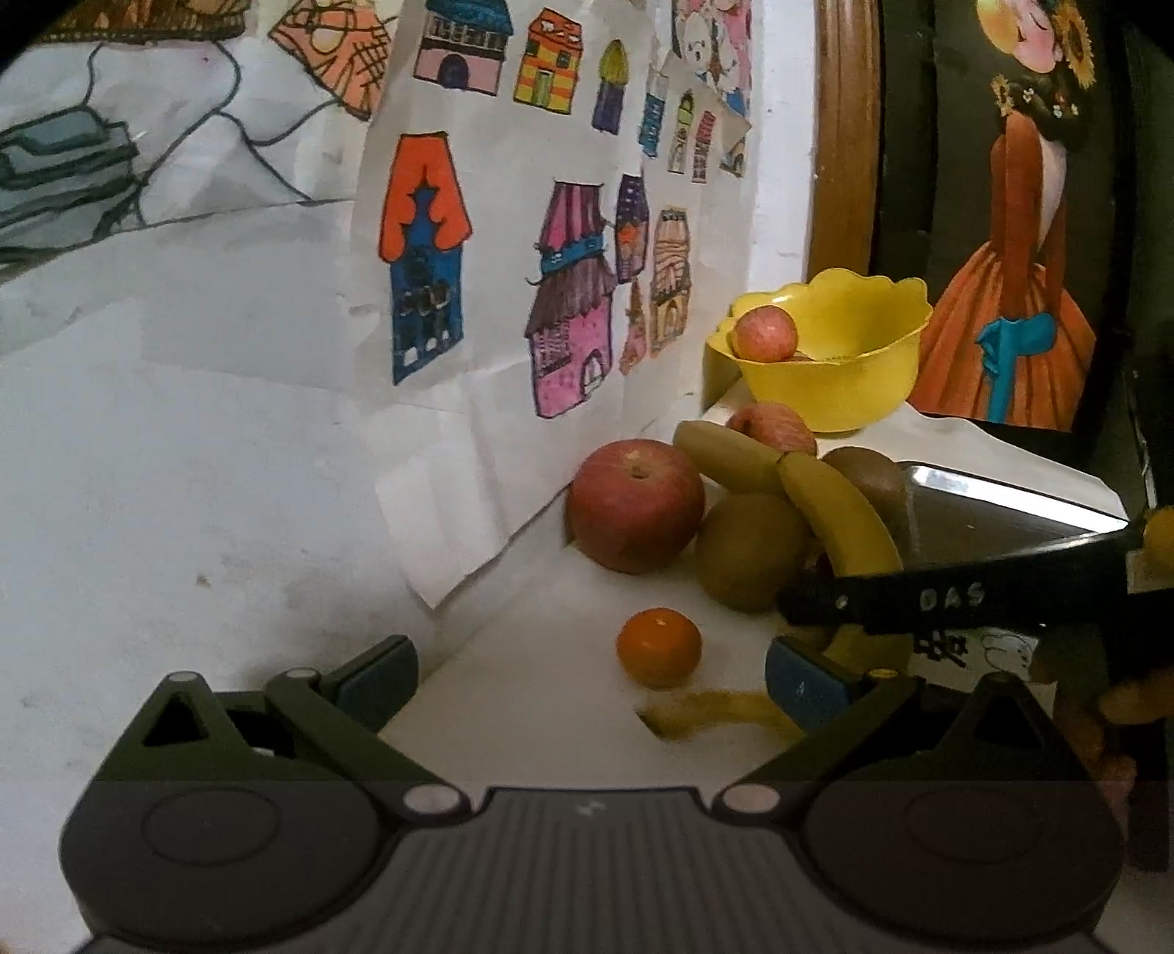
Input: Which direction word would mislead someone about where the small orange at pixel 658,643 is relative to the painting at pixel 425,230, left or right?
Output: Left.
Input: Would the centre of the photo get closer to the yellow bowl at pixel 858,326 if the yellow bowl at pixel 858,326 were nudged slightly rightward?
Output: No.
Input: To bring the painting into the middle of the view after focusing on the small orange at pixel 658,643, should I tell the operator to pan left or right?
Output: Left.
